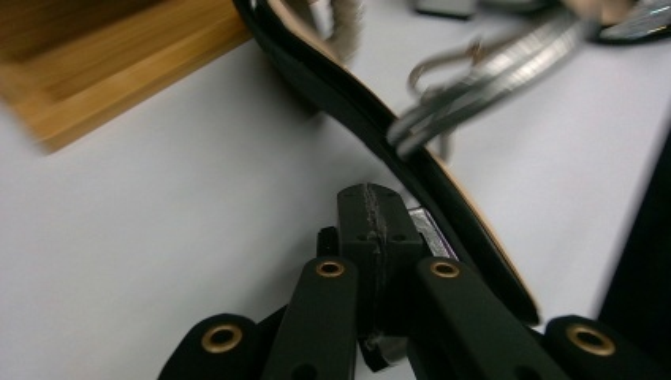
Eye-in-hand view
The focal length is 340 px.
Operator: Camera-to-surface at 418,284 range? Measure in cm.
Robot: 7.0 cm
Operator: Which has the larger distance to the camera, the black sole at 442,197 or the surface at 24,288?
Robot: The surface at 24,288
